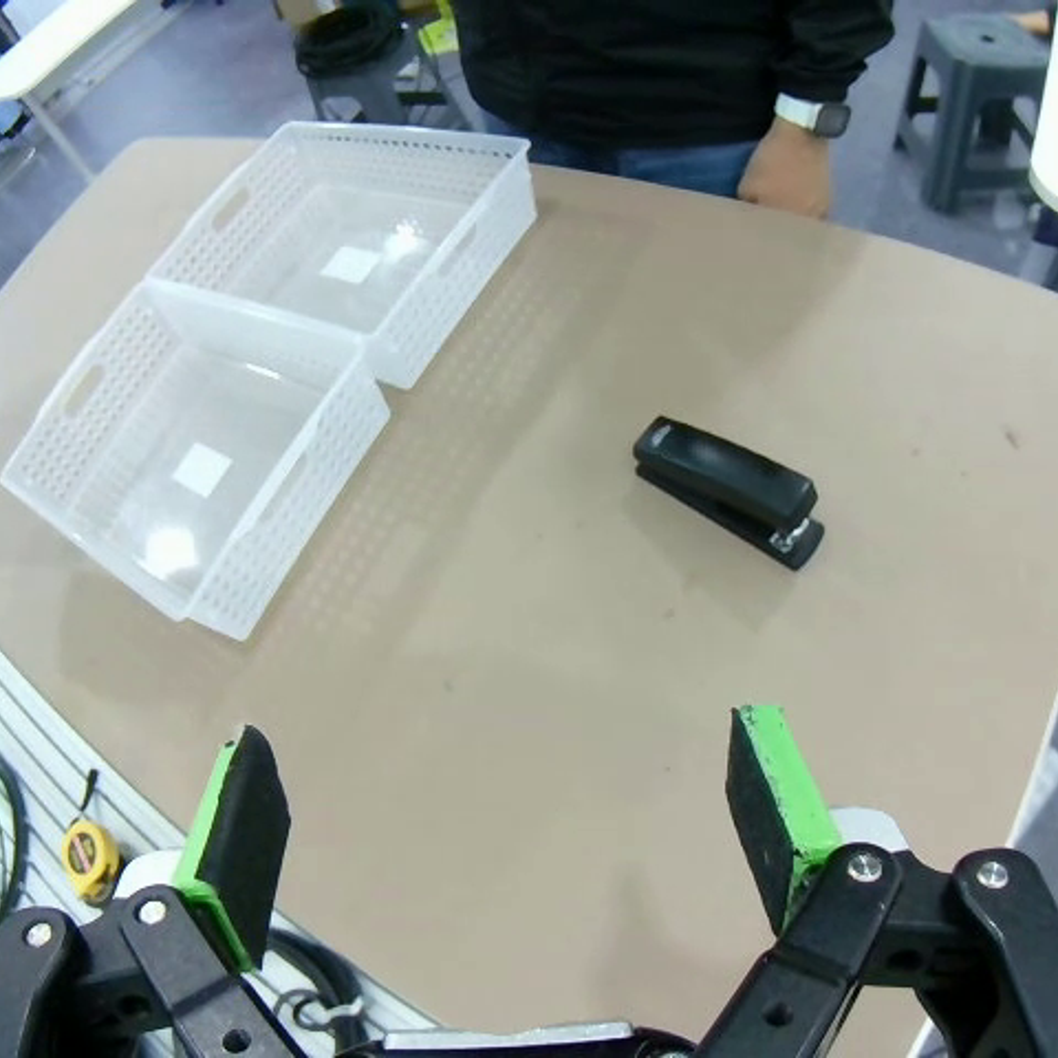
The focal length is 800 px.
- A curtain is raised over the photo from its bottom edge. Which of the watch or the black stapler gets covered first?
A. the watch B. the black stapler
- B
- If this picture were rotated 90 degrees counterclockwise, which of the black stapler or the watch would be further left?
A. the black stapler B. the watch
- B
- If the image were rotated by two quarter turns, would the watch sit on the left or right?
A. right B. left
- B
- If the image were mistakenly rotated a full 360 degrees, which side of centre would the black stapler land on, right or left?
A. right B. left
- A
